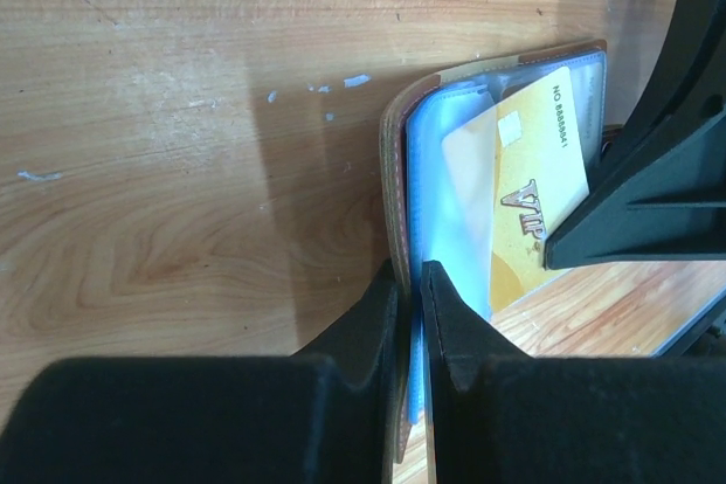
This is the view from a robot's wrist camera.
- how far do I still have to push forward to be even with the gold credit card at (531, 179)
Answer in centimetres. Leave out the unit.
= 4.7
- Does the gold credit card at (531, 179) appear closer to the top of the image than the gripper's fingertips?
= yes
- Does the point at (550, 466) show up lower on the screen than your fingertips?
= yes
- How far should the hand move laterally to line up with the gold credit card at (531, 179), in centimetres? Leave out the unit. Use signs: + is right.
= 4.2
